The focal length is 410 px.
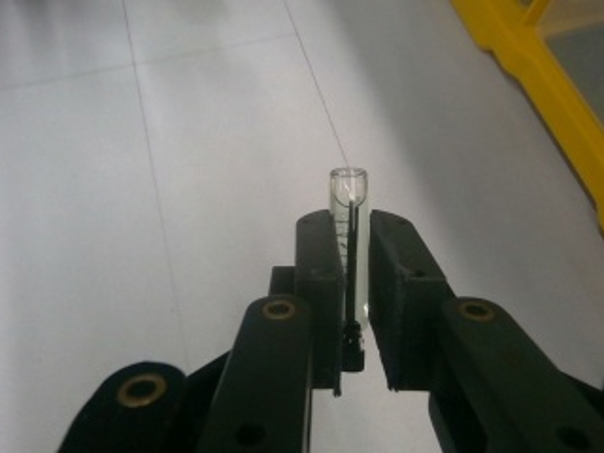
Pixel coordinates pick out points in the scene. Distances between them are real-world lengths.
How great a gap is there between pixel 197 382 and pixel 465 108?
20.7 cm

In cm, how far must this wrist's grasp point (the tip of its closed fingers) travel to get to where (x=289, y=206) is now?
8.6

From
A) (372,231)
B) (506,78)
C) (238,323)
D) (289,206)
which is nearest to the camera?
(372,231)

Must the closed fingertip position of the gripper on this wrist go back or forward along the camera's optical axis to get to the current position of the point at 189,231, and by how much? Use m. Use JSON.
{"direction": "forward", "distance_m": 0.077}

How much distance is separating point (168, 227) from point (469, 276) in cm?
13.8

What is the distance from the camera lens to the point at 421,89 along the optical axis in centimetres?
22.4

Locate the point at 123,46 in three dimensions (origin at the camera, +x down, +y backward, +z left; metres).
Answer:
(-0.101, -0.230, 0.099)

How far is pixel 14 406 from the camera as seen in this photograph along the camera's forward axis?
160mm

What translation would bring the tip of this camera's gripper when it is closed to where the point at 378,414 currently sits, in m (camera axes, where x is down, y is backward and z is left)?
(0.068, -0.049, -0.019)

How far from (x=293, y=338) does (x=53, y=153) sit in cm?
19.2

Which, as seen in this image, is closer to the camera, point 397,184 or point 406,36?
point 397,184

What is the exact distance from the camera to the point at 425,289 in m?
0.073

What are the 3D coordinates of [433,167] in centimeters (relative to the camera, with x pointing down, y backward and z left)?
(-3.0, -20.5, -6.6)

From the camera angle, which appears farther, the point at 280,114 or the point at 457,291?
the point at 280,114

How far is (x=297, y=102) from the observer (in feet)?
0.716

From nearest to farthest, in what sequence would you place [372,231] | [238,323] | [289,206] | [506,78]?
[372,231], [238,323], [289,206], [506,78]

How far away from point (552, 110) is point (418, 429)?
0.163 metres

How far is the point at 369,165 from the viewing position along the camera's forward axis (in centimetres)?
20.5

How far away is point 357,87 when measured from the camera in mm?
223

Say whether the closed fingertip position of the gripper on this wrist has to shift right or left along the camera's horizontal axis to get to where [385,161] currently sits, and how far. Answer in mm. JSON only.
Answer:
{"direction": "right", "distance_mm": 31}

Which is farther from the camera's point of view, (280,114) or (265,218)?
(280,114)

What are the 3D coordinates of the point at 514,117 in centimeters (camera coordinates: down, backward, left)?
(-5.9, -21.7, -11.5)

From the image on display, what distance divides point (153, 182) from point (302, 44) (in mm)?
115

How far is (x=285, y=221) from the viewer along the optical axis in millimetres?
192

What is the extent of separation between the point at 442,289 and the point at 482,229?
0.133 metres

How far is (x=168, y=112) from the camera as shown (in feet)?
0.702

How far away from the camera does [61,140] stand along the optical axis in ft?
0.675
